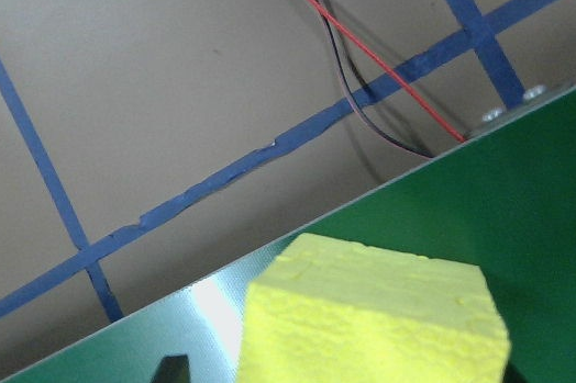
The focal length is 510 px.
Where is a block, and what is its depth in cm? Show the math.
Pixel: (376, 360)
Opposite edges: (242, 336), (505, 368)
Size in pixels = √((505 - 242)² + (368 - 336)²) = 265 px
Real size ≈ 6.6 cm
Distance from the camera = focal length × real size / size in pixels = 510 × 6.6 / 265 = 12.7 cm
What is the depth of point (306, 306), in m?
0.131
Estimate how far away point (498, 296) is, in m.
0.166
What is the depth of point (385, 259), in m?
0.165
